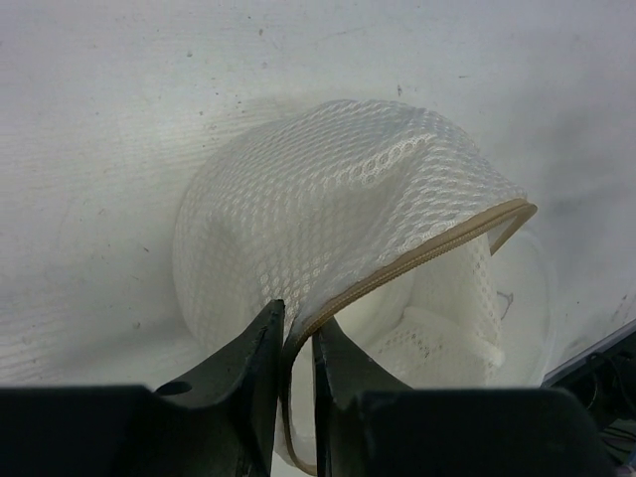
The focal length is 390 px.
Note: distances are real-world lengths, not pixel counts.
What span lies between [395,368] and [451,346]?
3.8 centimetres

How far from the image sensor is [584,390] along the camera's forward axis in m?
0.376

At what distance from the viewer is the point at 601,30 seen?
0.364m

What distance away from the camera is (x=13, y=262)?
17.8 centimetres

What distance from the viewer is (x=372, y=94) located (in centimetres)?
25.8

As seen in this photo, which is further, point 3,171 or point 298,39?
point 298,39

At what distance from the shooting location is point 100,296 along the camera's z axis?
195mm

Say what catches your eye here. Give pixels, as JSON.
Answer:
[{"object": "tan zipper band", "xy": [427, 253]}]

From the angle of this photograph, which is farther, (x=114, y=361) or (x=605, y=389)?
(x=605, y=389)

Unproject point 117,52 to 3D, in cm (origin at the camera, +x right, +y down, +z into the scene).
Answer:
(-10.3, -9.5, 19.2)

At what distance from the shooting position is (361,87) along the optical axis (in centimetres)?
25.4

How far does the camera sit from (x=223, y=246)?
0.178 meters

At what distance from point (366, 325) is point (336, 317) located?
2.0 centimetres

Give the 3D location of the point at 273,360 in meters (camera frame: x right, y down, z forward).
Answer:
(-0.014, 0.032, 0.105)

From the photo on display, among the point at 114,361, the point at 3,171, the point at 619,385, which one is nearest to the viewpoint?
the point at 3,171

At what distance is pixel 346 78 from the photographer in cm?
24.9

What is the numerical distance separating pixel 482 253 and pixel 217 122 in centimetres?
15.9

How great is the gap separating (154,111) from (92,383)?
143 millimetres
